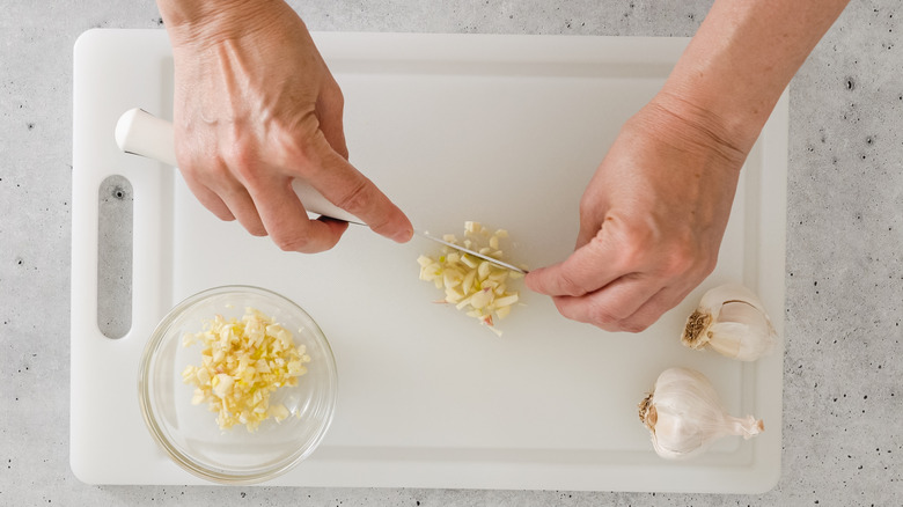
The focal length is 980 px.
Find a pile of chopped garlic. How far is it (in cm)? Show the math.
Pixel: (244, 368)
Opposite edges: (210, 410), (280, 325)
Size in pixels = √((280 − 210)² + (410 − 325)²) = 110 px
Physical size ≈ 6.1 cm
Depth = focal length × physical size ÷ size in pixels = 980 × 6.1 ÷ 110 = 54.3 cm
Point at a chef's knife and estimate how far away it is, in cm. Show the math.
Pixel: (164, 149)
Opposite edges: (116, 125), (526, 271)
Size in pixels = √((526 − 116)² + (271 − 125)²) = 435 px
Physical size ≈ 21.5 cm
Depth = focal length × physical size ÷ size in pixels = 980 × 21.5 ÷ 435 = 48.4 cm
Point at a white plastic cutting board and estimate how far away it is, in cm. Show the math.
Pixel: (373, 285)
Opposite edges: (78, 227), (778, 314)
Size in pixels = √((778 − 78)² + (314 − 227)²) = 705 px
Physical size ≈ 41.3 cm
Depth = focal length × physical size ÷ size in pixels = 980 × 41.3 ÷ 705 = 57.4 cm
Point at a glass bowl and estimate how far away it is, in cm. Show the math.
Pixel: (203, 425)
Opposite edges: (145, 351), (325, 432)
Size in pixels = √((325 − 145)² + (432 − 351)²) = 197 px
Physical size ≈ 11.5 cm
Depth = focal length × physical size ÷ size in pixels = 980 × 11.5 ÷ 197 = 57.2 cm
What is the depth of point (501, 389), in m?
0.574
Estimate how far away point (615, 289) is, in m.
0.500
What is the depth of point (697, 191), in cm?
48.8
